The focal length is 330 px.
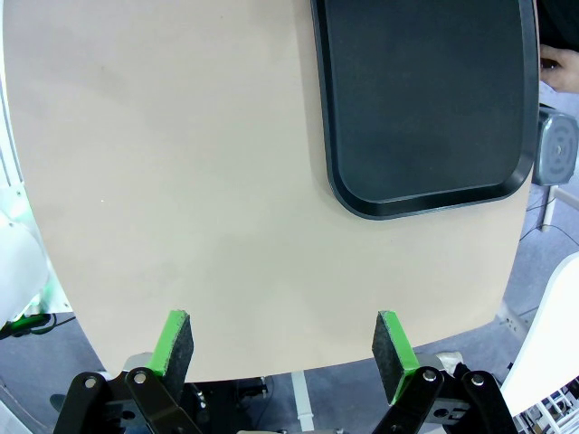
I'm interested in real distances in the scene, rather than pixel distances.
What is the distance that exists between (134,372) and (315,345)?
1.131 feet

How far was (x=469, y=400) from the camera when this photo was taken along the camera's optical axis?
7.6 centimetres

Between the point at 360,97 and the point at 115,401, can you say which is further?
the point at 360,97

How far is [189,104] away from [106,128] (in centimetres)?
8.3

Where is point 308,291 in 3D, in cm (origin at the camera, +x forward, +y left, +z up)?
(36.1, -1.9, -7.4)

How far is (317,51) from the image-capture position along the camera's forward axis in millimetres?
247

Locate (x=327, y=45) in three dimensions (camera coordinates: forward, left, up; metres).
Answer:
(0.249, -0.031, 0.154)

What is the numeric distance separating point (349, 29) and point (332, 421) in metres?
2.25

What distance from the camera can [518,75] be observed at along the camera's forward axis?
0.908ft

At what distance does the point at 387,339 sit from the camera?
10.8cm

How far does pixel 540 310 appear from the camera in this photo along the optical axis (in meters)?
0.48

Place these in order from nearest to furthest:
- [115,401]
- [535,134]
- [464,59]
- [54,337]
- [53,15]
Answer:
[115,401], [53,15], [464,59], [535,134], [54,337]

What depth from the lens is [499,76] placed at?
0.28 meters

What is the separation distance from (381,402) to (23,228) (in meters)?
2.15

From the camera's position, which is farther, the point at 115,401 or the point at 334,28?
the point at 334,28

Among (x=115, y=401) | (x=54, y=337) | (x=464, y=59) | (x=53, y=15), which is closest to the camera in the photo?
(x=115, y=401)

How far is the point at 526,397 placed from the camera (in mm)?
645

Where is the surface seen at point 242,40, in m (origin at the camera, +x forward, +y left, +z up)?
(0.244, 0.041, 0.158)

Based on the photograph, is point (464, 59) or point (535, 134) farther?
point (535, 134)

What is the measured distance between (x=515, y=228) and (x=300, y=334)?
32.1 cm

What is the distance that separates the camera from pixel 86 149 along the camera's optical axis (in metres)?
0.26

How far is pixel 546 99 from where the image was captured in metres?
1.15

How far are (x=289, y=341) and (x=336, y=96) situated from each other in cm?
28.8
